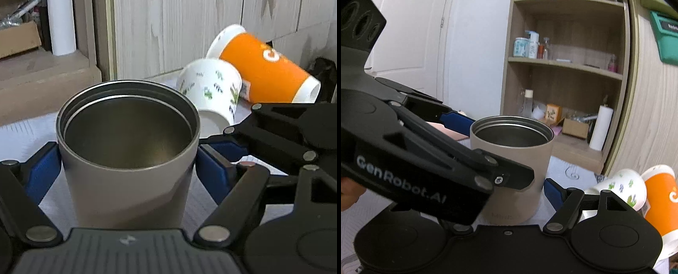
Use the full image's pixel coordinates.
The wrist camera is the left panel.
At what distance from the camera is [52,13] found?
56.4 cm

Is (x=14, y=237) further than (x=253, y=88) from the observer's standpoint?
No

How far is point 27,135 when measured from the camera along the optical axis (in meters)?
0.284

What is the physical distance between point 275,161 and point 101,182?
99 mm

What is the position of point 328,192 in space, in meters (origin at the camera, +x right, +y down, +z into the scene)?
(0.053, 0.020, 0.086)

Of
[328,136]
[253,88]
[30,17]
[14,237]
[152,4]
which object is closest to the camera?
[14,237]

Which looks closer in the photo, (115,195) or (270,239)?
(270,239)

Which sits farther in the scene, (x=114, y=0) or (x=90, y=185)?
(x=114, y=0)

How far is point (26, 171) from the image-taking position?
10.4 centimetres

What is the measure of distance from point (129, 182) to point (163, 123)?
0.055 m

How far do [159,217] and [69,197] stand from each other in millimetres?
123

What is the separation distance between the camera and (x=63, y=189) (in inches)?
9.38

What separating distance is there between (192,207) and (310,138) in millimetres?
116

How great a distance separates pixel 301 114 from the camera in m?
0.178

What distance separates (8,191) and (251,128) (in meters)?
0.146

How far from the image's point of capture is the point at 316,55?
116.5 cm

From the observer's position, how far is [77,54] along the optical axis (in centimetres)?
63.5

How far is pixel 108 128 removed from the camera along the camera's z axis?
0.545 feet

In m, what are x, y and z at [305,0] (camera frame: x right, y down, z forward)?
(0.519, -0.464, 0.899)

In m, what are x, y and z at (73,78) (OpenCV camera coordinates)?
(-0.201, -0.122, 0.585)

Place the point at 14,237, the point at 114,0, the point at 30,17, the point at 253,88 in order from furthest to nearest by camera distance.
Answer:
the point at 30,17 → the point at 114,0 → the point at 253,88 → the point at 14,237

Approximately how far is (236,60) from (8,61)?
52.1 centimetres

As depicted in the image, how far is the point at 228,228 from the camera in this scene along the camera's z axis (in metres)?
0.069
